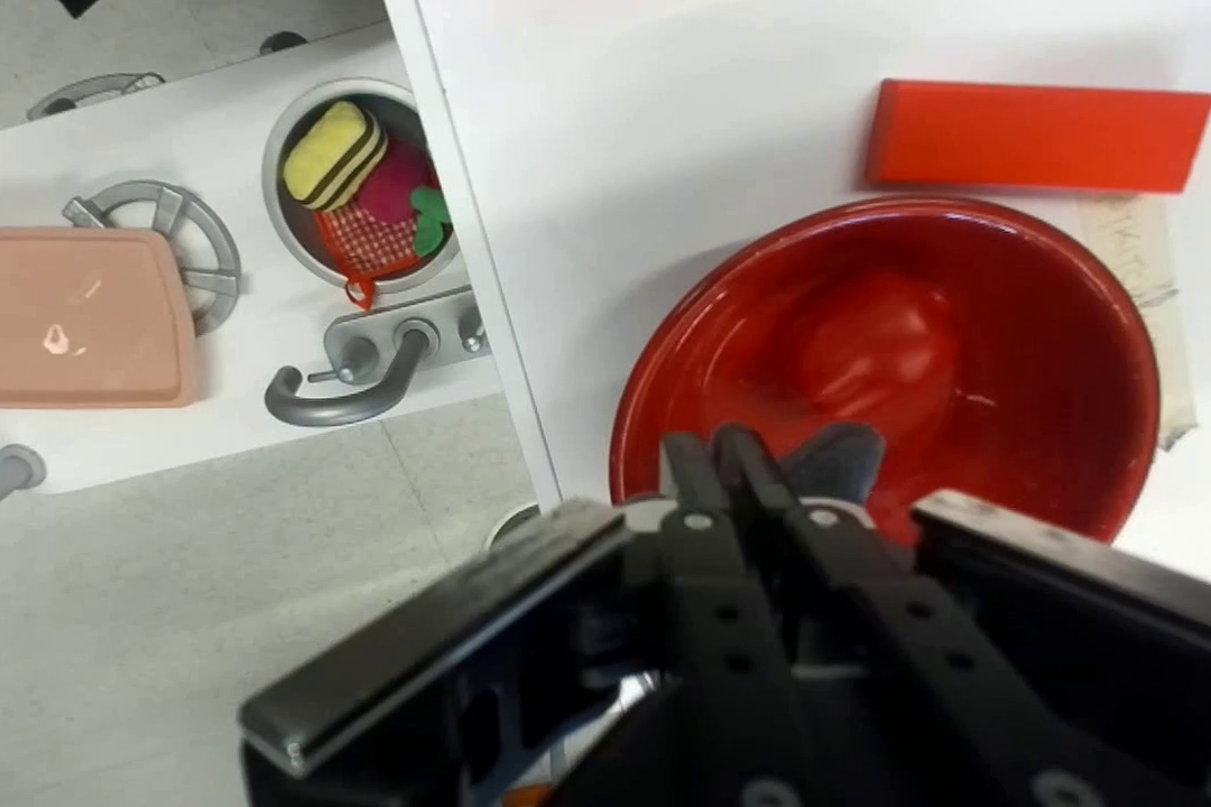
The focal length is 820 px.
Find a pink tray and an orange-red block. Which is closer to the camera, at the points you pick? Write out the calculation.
Pink tray: pixel (44, 314), depth: about 64.4 cm
Orange-red block: pixel (1042, 136), depth: about 24.0 cm
Comparison: 24.0 < 64.4
Closer to the camera: orange-red block
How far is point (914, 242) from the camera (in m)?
0.234
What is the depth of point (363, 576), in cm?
128.0
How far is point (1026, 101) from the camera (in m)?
0.237
